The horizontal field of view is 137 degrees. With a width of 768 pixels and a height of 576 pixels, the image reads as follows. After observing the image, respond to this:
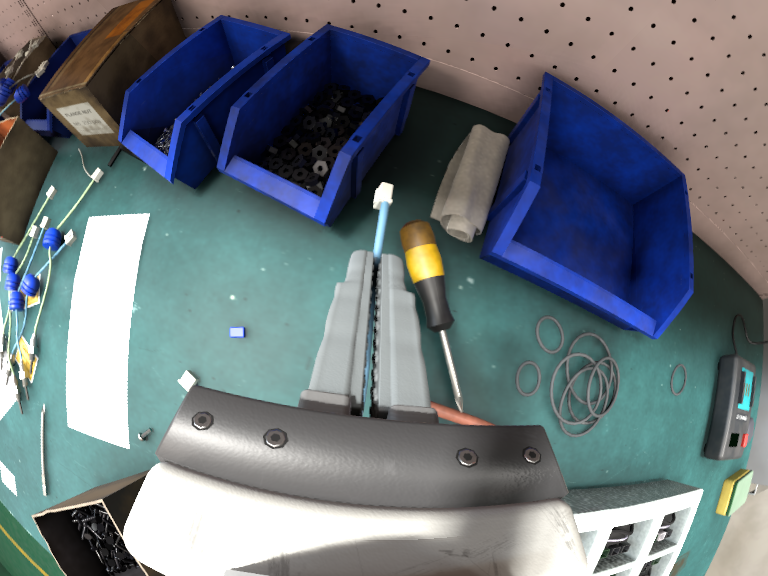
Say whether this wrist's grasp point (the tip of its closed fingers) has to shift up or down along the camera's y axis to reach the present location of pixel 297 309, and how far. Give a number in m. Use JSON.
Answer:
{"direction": "down", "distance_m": 0.027}

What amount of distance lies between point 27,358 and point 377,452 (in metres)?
0.412

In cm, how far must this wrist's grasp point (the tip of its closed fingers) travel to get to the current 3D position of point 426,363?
10.4

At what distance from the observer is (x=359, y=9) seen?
0.696ft

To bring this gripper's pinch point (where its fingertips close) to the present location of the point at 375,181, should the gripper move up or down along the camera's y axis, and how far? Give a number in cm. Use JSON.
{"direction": "up", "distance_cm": 8.0}

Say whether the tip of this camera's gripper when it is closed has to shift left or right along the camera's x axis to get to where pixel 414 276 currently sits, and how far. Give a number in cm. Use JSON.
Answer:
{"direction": "right", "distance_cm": 2.7}

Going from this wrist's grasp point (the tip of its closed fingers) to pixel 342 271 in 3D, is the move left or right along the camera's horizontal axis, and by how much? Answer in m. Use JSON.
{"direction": "left", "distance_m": 0.027}

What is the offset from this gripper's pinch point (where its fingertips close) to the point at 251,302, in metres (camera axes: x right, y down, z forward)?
(-0.097, 0.022, 0.064)

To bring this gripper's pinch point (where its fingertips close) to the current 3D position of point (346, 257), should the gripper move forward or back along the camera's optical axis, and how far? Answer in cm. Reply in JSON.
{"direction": "forward", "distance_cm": 7.9}

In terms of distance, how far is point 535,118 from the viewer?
0.741 ft

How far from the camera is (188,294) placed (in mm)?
227

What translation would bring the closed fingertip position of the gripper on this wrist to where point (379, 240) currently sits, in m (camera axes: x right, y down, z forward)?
(0.002, -0.014, 0.002)

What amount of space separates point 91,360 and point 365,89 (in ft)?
1.194

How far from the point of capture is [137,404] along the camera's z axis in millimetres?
203

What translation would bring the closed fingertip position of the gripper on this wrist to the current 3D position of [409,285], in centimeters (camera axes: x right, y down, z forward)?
(2.4, 0.9, 8.0)

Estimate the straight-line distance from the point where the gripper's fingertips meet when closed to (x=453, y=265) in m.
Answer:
0.107

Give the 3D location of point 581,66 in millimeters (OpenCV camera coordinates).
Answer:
(174, -195, 197)

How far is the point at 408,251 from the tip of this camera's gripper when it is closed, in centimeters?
7.2

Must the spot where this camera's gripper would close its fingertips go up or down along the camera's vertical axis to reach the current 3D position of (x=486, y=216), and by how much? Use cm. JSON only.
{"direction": "up", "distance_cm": 4.8}

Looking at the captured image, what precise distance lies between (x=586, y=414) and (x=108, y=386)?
43.5 cm
